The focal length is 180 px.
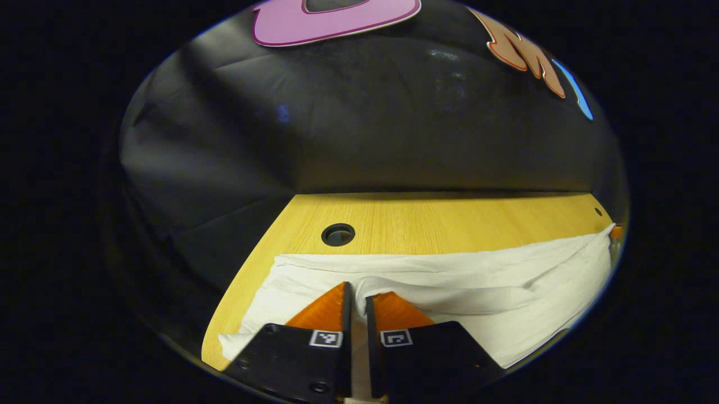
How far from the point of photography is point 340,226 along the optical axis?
1.020 feet

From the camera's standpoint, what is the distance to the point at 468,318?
0.386 ft

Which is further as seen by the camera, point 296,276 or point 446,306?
point 296,276

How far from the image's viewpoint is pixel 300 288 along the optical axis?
187 millimetres

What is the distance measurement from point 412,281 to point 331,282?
9.4 cm

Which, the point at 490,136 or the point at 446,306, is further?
the point at 490,136

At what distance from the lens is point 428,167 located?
314 mm

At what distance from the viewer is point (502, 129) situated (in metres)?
0.20

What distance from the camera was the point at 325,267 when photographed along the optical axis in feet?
0.71

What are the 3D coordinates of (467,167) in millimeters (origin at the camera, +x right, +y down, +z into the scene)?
(202, -81, 287)

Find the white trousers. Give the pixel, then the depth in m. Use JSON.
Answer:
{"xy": [449, 280], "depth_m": 0.170}

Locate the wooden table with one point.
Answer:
(427, 219)

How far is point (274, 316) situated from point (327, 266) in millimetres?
101

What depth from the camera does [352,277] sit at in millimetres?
199

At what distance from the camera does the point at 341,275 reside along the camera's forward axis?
202 millimetres

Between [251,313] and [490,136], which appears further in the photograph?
[490,136]

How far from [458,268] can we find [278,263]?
23.9 centimetres

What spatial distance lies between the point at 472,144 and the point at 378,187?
0.705 ft

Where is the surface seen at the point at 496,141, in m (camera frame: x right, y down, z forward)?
(0.236, -0.125, 0.224)
